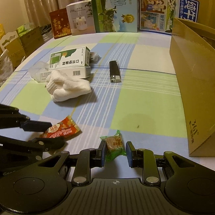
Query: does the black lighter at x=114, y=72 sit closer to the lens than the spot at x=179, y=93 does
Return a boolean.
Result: false
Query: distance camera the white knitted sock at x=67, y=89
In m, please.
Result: about 0.211m
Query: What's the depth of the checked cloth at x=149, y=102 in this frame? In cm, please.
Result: about 22.2cm
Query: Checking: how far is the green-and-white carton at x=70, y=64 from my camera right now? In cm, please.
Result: about 30.0cm
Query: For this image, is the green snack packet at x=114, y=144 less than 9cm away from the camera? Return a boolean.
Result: false
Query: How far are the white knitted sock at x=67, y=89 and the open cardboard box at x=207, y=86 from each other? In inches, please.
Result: about 8.5in
